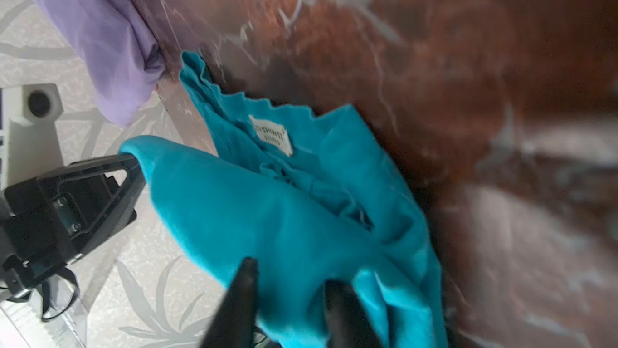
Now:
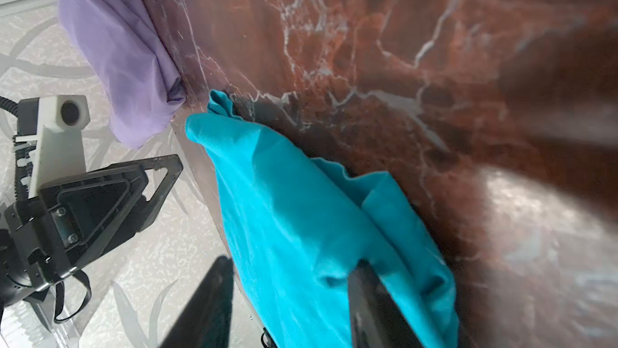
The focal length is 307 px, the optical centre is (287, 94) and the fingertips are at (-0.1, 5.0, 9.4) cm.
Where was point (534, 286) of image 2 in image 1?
[509, 198]
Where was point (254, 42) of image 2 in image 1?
out of view
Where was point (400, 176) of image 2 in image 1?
[358, 96]
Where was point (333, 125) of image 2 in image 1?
[289, 51]
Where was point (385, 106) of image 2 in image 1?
[334, 6]
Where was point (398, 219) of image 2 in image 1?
[359, 158]
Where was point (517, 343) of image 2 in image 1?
[494, 271]
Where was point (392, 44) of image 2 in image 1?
out of view
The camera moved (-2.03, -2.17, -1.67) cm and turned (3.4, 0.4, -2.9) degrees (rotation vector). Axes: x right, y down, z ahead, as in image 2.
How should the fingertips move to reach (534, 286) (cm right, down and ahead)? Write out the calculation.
In image 1: (509, 198)
Lens distortion: small, but non-square pixels can throw off triangulation
Depth ≈ 8.6 cm
Right of the camera ≈ 7.0 cm
Down from the camera ≈ 5.1 cm
Offset = (right, down, depth) - fingertips = (7.0, 5.1, 8.6) - (-0.1, 5.0, 9.4) = (7.1, 0.1, -0.8) cm
Is that point where the fingertips would close? no
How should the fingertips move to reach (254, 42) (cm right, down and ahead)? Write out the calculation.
In image 1: out of view, so can't triangulate
Depth ≈ 17.3 cm
Right of the camera ≈ -1.8 cm
Down from the camera ≈ -2.7 cm
Offset = (right, down, depth) - fingertips = (-1.8, -2.7, 17.3) - (-0.1, 5.0, 9.4) = (-1.7, -7.7, 7.9) cm
Is that point where the fingertips would close? no
